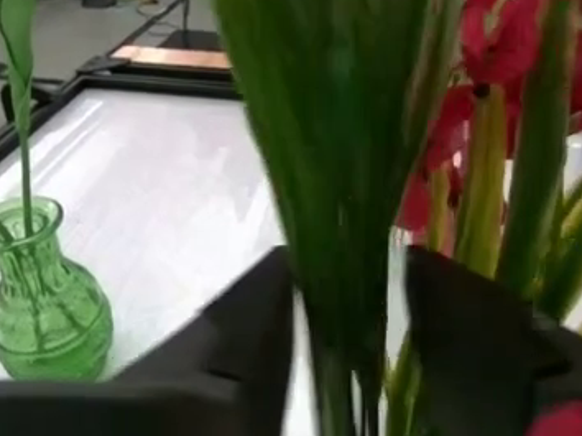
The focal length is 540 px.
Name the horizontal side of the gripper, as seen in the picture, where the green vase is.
left
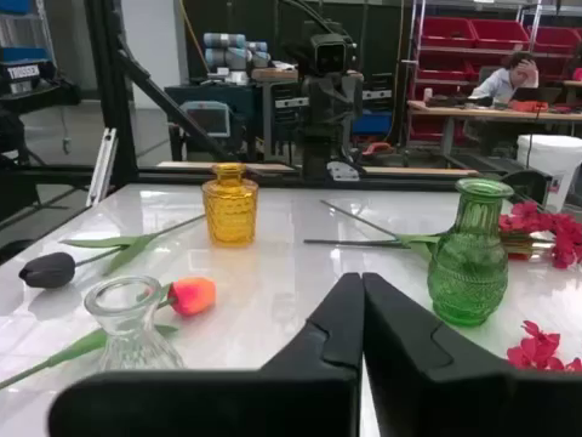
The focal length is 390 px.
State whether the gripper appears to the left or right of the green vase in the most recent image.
left
